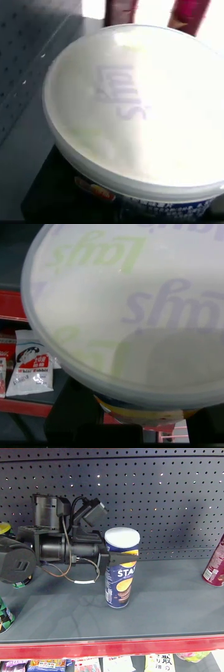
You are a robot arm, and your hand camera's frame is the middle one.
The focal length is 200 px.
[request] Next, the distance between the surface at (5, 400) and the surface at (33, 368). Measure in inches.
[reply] My estimate is 4.6 in.
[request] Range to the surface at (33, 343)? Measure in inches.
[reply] Estimated at 26.8 in.
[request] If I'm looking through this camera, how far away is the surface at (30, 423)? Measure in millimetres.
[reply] About 958 mm from the camera.
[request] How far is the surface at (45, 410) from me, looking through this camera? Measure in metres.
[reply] It's 0.606 m away.
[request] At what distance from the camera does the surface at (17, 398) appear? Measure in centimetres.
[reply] Maybe 61.5 cm.
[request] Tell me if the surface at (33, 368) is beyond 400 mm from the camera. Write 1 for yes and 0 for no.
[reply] 1
